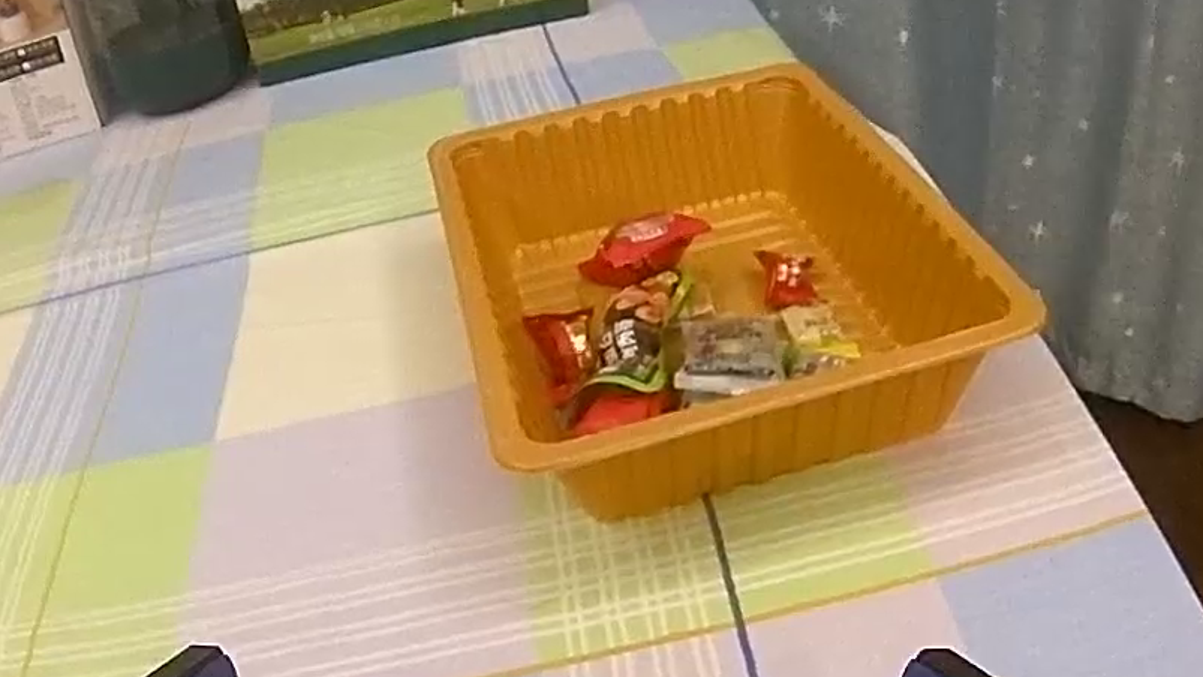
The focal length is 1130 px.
Question: How much is the width of the orange plastic tray at x=767, y=152? Roughly is fine.
Answer: Around 0.21 m, I'd say.

Question: Work out how far the orange plastic tray at x=767, y=152 is from the camera's viewpoint. Roughly is fine.
Answer: I'd say 0.61 m.

